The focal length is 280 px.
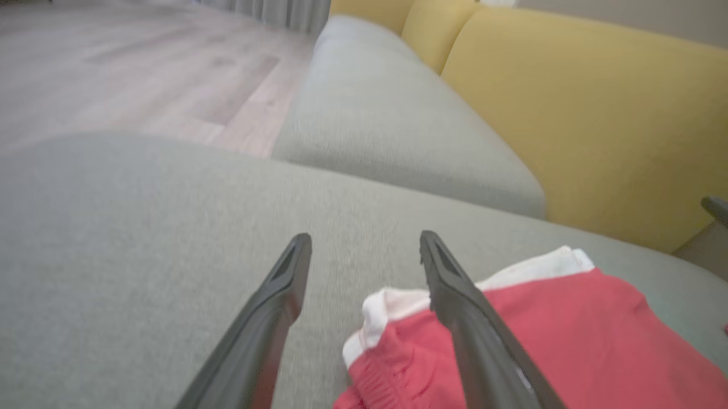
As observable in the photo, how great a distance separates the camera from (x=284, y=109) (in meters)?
1.33

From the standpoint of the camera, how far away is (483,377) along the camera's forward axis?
5.8cm

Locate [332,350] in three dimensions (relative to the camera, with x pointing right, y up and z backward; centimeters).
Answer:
(-1.8, -7.8, -16.0)

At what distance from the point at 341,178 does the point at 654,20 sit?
109.1 cm

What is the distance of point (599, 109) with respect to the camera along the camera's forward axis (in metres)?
0.55

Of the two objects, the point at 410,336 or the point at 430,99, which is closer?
the point at 410,336

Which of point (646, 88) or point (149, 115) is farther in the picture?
point (149, 115)

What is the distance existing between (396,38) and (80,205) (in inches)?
87.57

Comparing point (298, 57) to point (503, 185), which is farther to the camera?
point (298, 57)

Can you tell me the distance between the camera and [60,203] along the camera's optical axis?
0.19 metres

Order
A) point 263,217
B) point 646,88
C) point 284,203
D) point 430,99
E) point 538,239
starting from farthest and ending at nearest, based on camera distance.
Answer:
1. point 430,99
2. point 646,88
3. point 538,239
4. point 284,203
5. point 263,217

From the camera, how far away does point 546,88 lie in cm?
69.6

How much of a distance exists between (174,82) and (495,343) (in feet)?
5.26

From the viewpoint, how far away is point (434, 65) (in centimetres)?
142.8

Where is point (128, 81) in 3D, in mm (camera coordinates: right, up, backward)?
(-982, 567, -1117)

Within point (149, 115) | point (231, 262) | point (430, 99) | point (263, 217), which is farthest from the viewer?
point (149, 115)

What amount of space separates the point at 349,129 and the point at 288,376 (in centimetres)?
41.6

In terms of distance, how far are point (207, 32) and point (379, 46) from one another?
1.54 metres

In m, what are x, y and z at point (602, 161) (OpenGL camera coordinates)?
(0.465, 0.107, -0.524)

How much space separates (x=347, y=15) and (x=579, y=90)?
7.292 ft

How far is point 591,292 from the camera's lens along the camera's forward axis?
23.9 cm

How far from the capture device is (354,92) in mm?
616

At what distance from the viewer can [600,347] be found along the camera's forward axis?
195mm
